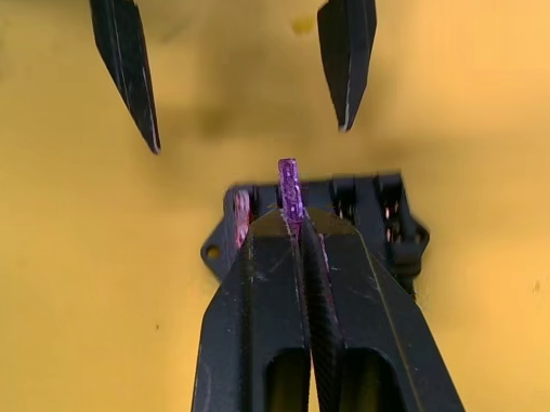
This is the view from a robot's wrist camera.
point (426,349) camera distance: 6 centimetres
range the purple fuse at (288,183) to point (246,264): 5 centimetres
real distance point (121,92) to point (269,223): 9 centimetres
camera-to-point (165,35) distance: 21 centimetres
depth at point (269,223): 8 centimetres
